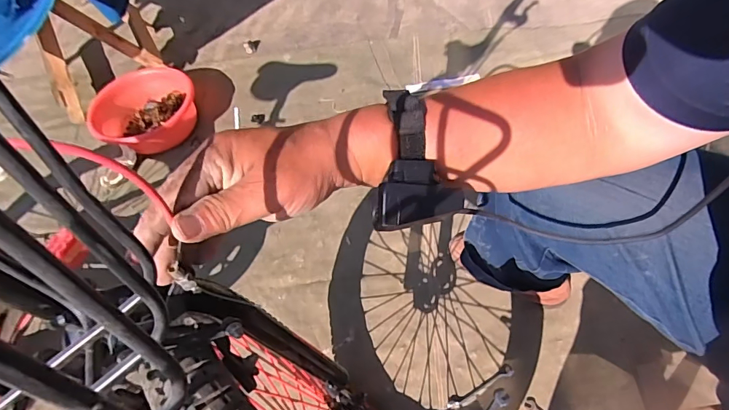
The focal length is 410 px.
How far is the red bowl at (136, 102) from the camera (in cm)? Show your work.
Opposite edges: (85, 115), (197, 115)
Real span ≈ 29.3 cm
Span in the image = 197 - 85 = 112 px
Depth = focal length · real span / span in the image = 410 · 29.3 / 112 = 107.3 cm
